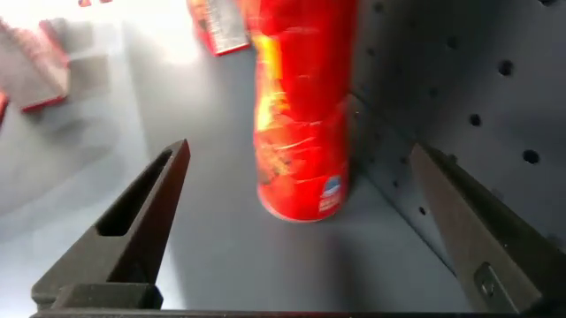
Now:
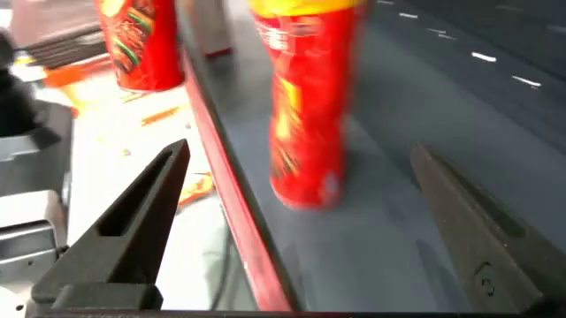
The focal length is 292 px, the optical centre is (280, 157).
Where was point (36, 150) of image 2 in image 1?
out of view
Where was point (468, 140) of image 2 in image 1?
[329, 264]
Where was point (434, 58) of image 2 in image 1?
hidden
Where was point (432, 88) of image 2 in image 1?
hidden
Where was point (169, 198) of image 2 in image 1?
on the gripper
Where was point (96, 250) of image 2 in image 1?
on the gripper
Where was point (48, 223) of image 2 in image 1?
out of view
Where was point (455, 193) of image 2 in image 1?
on the gripper
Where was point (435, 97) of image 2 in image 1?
hidden
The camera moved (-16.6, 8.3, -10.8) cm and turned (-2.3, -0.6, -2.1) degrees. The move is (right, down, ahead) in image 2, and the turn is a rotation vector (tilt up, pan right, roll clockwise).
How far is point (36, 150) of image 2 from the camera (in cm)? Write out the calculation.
Same point in image 1: out of view, so can't triangulate
Depth by eye ~ 44.2 cm
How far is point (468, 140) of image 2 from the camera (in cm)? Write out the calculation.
Same point in image 1: (329, 264)
Lens distortion: small
With the camera's turn undone = (329, 264) rotated by (2.3, 0.6, 2.1) degrees = (328, 253)
Shift in x = 328 - 468 = -140 px
Pixels from centre = 328 - 280 = 48 px
Depth = (focal length * move right - pixels from centre * move ahead) / shift = (292 * (-16.6) - 48 * (-10.8)) / (-140) = (-4847.2 - (-518.4)) / (-140) = -4328.8 / (-140) = 30.9 cm
